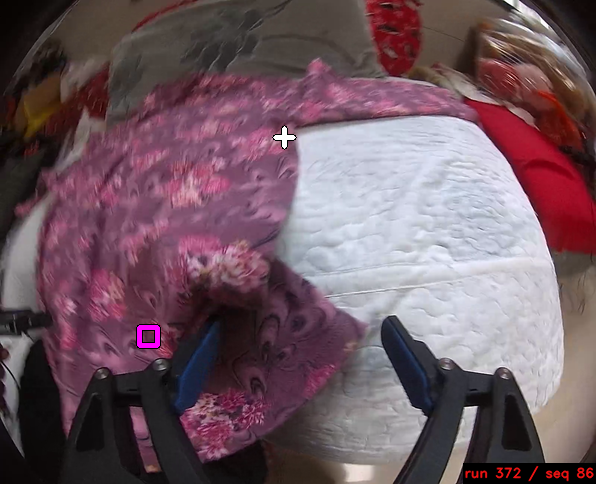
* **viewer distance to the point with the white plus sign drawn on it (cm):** 22.2
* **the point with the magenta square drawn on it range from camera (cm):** 12.5
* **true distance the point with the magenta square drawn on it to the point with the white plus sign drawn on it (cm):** 22.4
